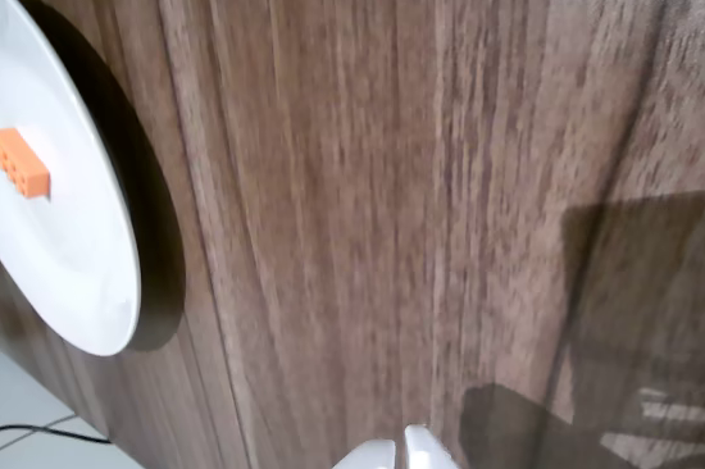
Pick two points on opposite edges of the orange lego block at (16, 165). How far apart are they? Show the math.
True span ≈ 1.6 cm
Opposite edges: (6, 174), (33, 152)
Span in pixels = √((33 - 6)² + (174 - 152)²) = 35 px
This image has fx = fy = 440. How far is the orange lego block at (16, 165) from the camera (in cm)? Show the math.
Depth = focal length · true span / span in pixels = 440 · 1.6 / 35 = 20.1 cm
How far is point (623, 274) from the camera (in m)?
0.096
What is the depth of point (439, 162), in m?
0.111
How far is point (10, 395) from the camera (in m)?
0.381
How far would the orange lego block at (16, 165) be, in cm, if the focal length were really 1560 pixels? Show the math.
Depth = focal length · true span / span in pixels = 1560 · 1.6 / 35 = 71.3 cm
